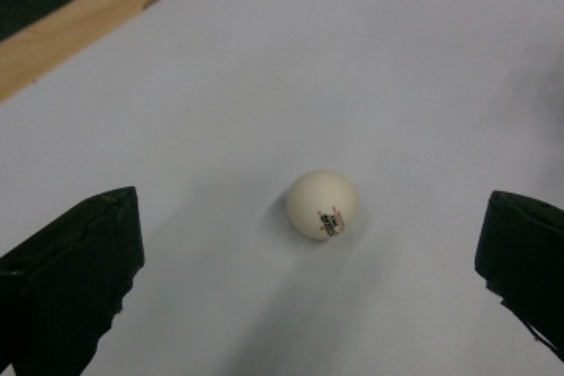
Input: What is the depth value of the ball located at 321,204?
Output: Around 7.1 inches.
